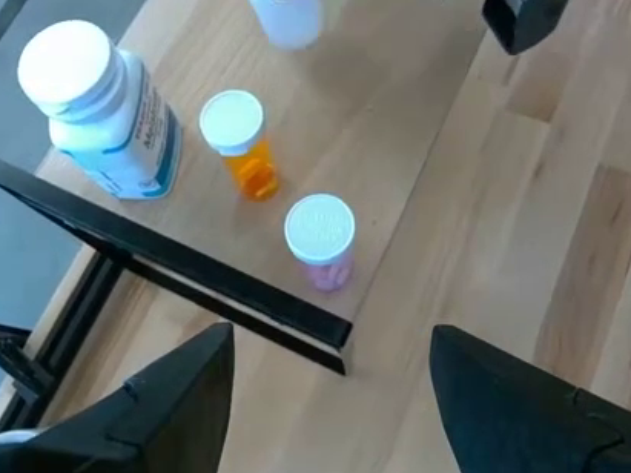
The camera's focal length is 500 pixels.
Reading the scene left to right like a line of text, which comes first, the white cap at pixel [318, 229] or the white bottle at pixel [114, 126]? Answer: the white bottle
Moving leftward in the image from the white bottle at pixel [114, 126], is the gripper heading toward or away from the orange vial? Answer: away from
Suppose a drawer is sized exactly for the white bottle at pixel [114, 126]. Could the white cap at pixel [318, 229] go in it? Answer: yes
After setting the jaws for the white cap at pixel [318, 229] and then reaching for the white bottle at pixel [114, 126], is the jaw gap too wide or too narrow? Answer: too narrow
